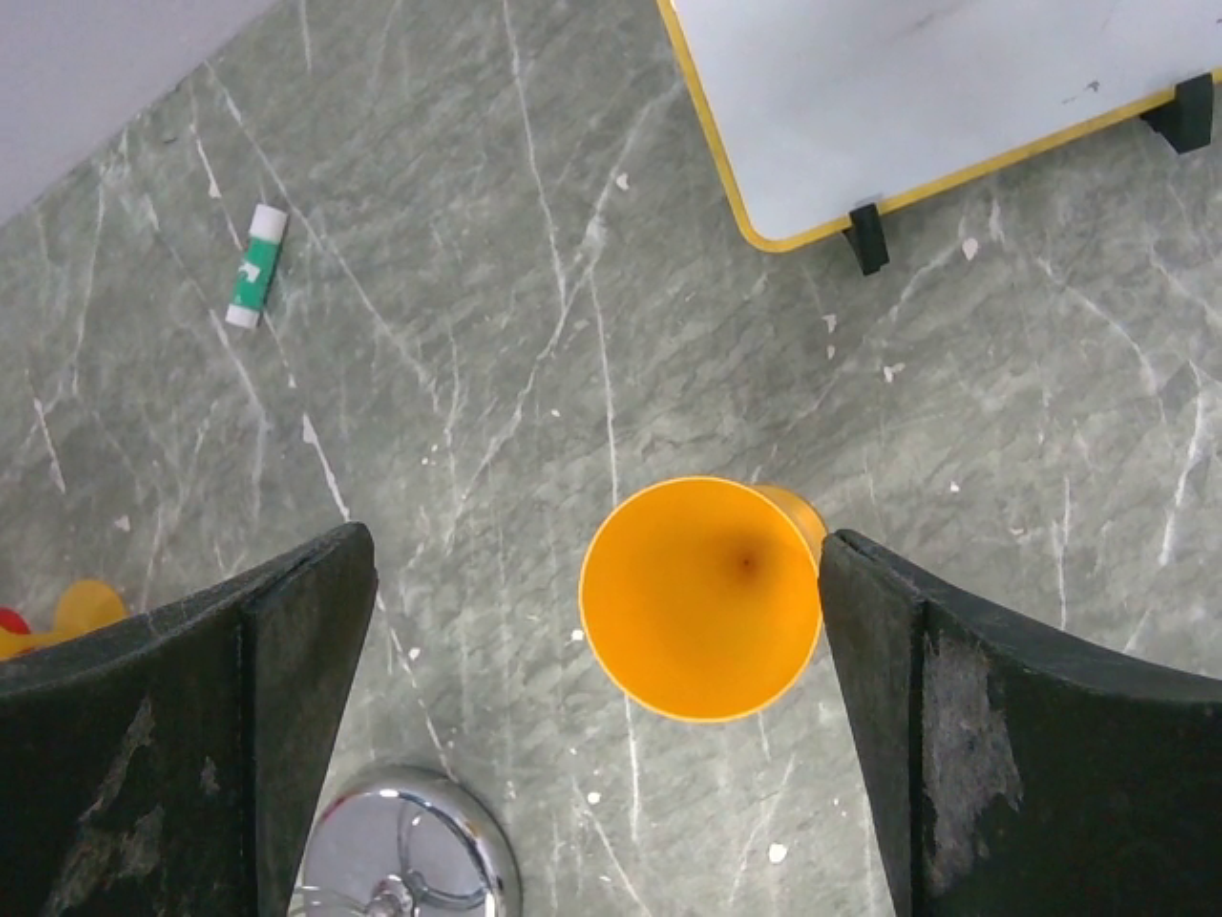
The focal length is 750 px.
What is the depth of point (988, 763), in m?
0.082
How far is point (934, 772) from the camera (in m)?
0.096
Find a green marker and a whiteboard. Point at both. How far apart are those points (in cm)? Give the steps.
Green marker: at (270, 220), depth ~ 49.6 cm
Whiteboard: at (837, 106), depth ~ 34.6 cm
Offset across the image ~ 33.5 cm
Depth offset = 49.6 - 34.6 = 15.0 cm
Total distance = sqrt(offset across the image**2 + depth offset**2) = sqrt(33.5**2 + 15.0**2) = 36.7 cm
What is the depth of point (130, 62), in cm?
51.4
